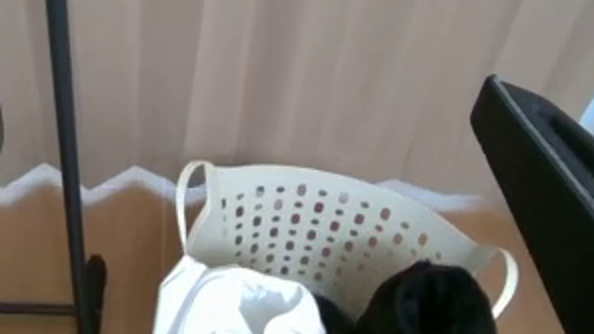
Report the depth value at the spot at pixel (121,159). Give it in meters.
Around 1.376 meters.
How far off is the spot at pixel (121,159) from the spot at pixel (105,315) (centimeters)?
That's roughly 34.9 centimeters.
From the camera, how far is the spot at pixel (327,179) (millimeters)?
About 1095 millimeters.
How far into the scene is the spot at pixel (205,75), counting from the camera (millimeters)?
About 1213 millimeters.
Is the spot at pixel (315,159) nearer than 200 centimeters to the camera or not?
Yes.
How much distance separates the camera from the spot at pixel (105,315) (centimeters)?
Close to 118.3 centimeters.
